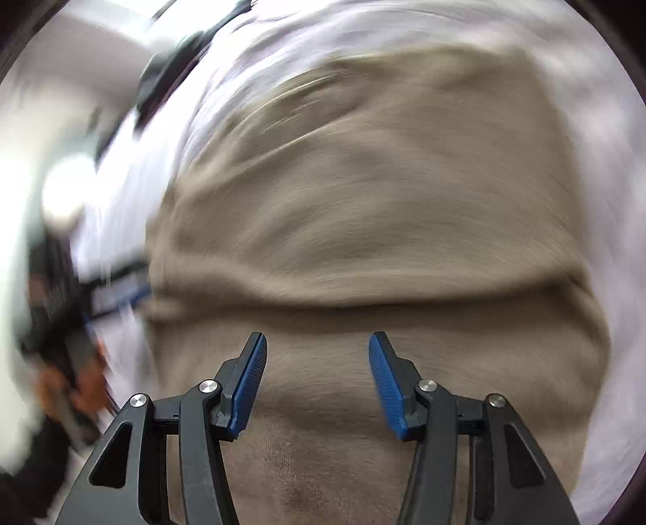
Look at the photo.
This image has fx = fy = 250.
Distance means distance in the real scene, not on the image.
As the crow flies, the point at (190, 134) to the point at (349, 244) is 33.5cm.
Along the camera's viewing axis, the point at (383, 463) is 10.3cm out.
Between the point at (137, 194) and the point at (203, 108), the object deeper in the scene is the point at (137, 194).
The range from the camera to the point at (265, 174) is 19.1cm.
